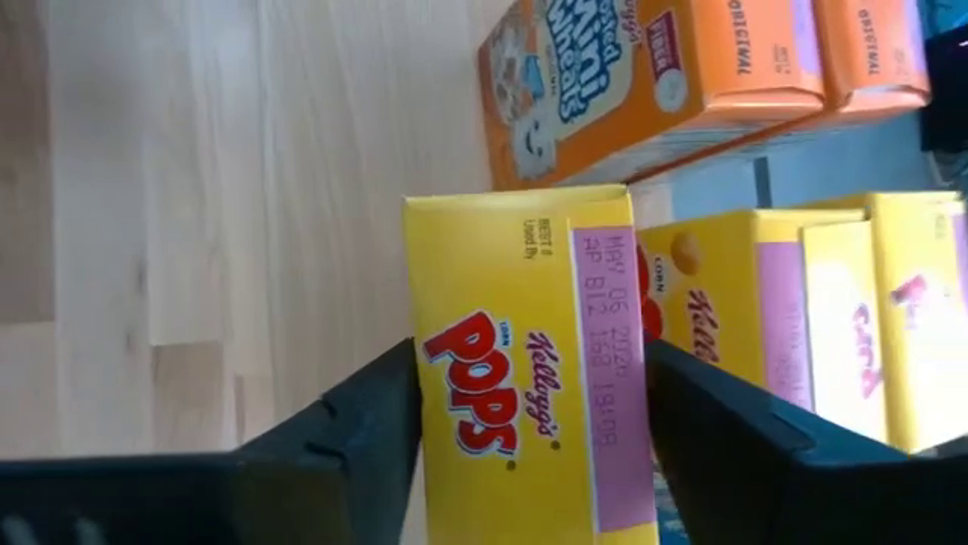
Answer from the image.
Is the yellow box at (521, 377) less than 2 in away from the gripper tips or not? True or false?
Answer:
True
